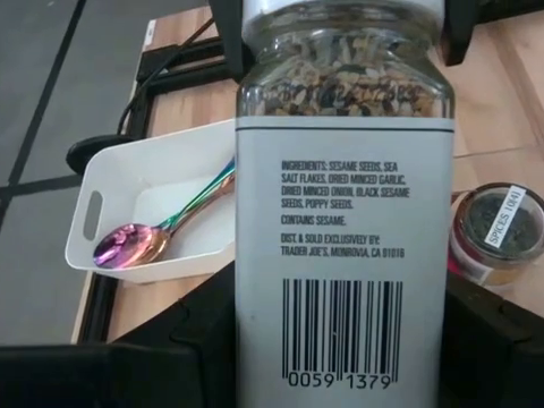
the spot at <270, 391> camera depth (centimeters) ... 6
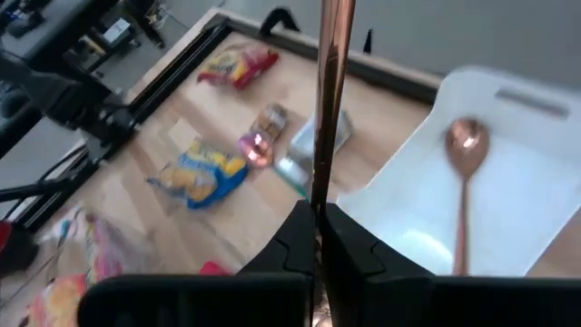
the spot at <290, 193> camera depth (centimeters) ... 40
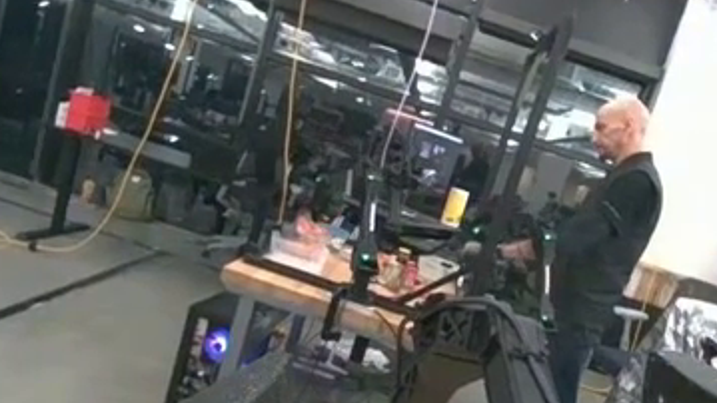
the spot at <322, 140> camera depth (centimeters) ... 484
